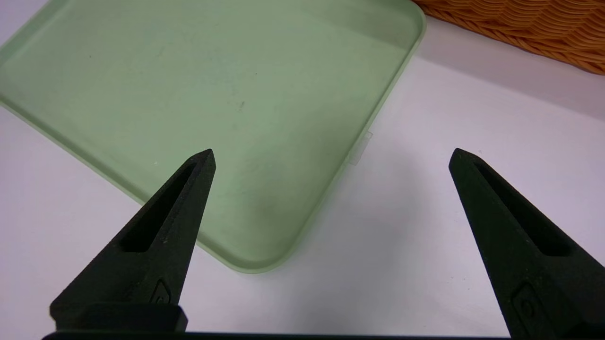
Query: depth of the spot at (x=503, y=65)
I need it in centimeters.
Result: Somewhere near 25.1 cm.
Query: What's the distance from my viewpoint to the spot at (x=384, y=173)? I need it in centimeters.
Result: It's 23.1 cm away.
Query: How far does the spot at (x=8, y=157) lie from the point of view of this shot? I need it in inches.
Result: I'd estimate 11.1 in.
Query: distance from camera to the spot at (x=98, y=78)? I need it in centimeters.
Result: The depth is 30.0 cm.
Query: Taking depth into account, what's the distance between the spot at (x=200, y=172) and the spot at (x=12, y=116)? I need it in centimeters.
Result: Around 32.6 cm, point to point.
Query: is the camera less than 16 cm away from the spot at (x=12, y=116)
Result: Nope.
